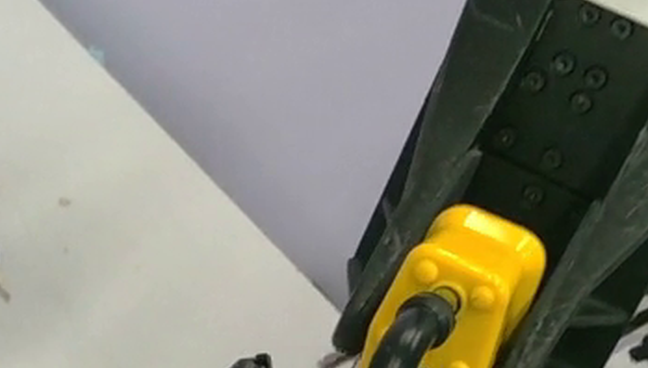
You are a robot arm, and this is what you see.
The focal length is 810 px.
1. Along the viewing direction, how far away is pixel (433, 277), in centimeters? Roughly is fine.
~16 centimeters
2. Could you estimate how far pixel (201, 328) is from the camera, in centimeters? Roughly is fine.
~76 centimeters
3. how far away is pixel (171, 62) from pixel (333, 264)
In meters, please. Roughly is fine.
~0.29 meters
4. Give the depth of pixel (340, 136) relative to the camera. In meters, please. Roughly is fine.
~0.88 meters
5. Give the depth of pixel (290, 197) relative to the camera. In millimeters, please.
~931 millimeters
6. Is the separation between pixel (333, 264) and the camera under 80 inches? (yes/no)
Yes
